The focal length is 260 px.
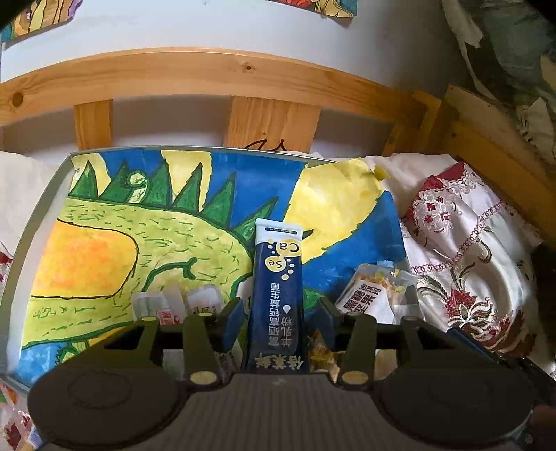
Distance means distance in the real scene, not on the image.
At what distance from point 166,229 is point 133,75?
0.172 metres

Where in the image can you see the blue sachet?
(278, 295)

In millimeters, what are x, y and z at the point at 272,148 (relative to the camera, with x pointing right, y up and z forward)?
(-9, 121, 322)

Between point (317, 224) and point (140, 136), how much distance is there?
0.748ft

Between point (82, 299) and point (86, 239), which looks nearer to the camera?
point (82, 299)

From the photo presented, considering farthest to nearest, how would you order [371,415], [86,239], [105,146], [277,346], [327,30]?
[327,30]
[105,146]
[86,239]
[277,346]
[371,415]

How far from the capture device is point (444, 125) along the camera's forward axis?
0.351m

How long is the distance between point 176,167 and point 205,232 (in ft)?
0.266

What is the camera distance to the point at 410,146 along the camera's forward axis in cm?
39.4

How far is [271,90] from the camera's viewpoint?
26.4cm

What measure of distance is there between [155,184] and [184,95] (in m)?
0.107

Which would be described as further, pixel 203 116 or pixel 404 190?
pixel 203 116

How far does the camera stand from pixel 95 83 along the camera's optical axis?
18.1cm

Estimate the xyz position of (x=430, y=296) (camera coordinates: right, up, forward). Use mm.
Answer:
(137, -51, 202)

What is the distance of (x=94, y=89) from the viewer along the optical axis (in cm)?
18.5

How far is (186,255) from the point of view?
0.210 metres

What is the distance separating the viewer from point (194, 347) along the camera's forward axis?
0.241ft

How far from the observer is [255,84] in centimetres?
25.3
